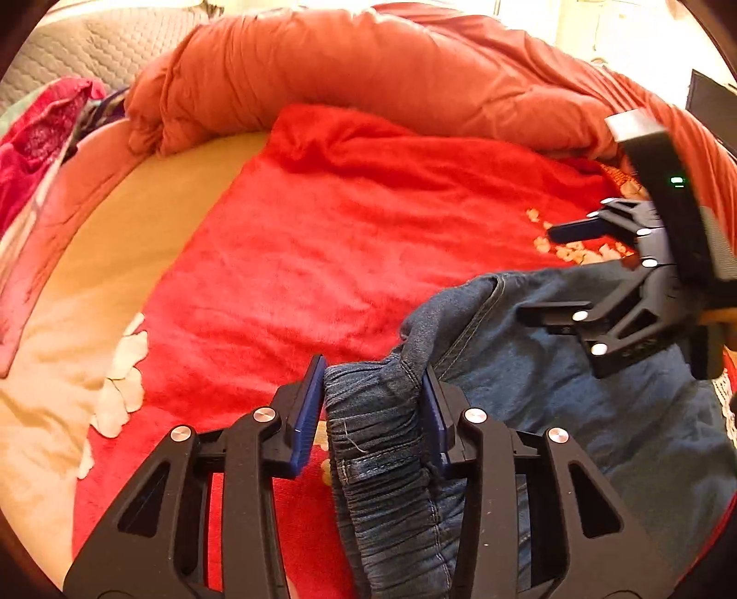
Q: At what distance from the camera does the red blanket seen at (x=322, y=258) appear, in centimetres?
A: It's 20.5 centimetres away.
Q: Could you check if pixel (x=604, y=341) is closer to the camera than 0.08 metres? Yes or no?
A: no
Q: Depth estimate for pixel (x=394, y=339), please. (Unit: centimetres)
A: Maybe 16.8 centimetres.
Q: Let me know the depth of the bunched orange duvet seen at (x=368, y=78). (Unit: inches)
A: 12.0 inches from the camera.
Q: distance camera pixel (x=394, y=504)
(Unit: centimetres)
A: Looks like 8.9 centimetres.
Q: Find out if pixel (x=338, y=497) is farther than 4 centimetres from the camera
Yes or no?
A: yes
